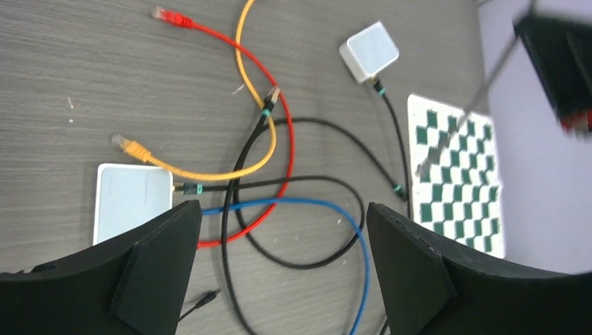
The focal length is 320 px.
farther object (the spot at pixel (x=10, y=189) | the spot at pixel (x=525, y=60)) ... spot at pixel (x=525, y=60)
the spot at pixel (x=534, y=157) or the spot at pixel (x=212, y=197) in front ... spot at pixel (x=212, y=197)
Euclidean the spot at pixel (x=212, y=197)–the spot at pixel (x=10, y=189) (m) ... 0.19
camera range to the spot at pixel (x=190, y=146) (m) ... 0.37
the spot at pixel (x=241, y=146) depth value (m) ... 0.41
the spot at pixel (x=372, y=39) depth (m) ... 0.54
